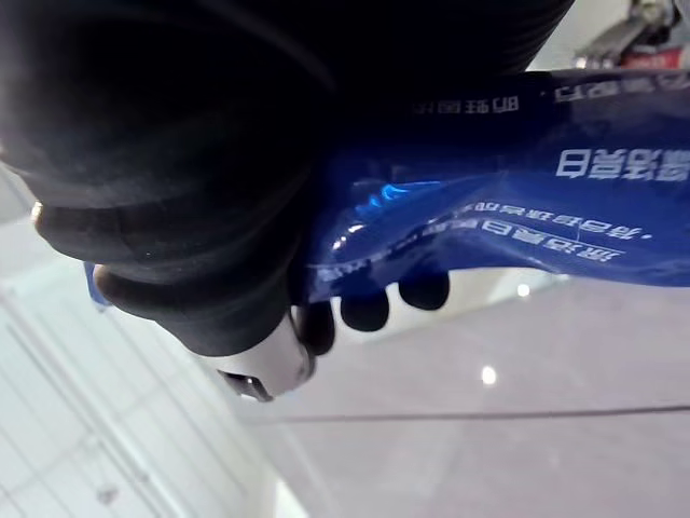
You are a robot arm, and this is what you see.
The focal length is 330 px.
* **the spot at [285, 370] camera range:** 102 millimeters
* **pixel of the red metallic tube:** red metallic tube not found
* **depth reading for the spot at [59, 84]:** 39 millimeters
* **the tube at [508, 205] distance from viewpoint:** 72 millimeters
